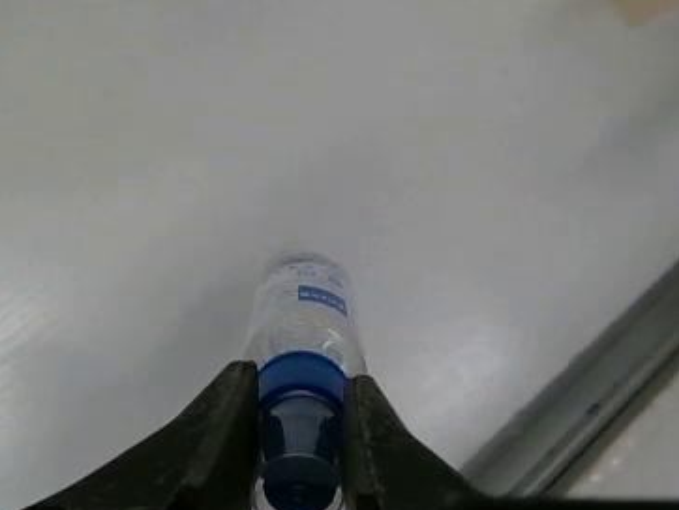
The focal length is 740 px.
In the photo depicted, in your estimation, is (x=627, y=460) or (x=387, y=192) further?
(x=627, y=460)

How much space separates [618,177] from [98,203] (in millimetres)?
376

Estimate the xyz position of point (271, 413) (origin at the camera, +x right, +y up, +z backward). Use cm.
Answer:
(-1.1, -2.5, -11.4)

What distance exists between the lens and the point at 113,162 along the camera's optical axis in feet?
1.379

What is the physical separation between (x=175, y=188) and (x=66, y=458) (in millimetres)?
163

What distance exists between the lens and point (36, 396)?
1.270ft

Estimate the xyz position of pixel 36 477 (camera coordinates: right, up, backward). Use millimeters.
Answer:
(-161, -118, -381)

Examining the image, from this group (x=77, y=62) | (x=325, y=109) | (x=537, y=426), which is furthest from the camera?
(x=537, y=426)

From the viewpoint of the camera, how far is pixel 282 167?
1.505ft

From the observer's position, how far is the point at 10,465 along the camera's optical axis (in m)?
0.378

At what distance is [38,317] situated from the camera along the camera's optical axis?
0.393 meters

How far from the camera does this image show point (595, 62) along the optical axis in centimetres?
56.7

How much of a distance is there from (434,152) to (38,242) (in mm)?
257

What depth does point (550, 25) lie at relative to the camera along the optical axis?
0.555 m

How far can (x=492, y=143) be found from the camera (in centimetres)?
52.1

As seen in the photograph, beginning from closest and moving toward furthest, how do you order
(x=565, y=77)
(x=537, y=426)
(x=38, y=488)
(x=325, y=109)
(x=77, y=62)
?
(x=38, y=488) < (x=77, y=62) < (x=325, y=109) < (x=537, y=426) < (x=565, y=77)

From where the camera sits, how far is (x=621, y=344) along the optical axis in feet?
1.785

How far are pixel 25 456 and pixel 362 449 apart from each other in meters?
0.339

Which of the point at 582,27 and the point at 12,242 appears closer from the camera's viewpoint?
the point at 12,242

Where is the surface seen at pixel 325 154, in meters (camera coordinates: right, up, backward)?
(-0.009, 0.063, -0.471)

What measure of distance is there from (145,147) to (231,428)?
0.348 metres

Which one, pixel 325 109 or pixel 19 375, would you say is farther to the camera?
pixel 325 109

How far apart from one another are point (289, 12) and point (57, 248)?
207 millimetres
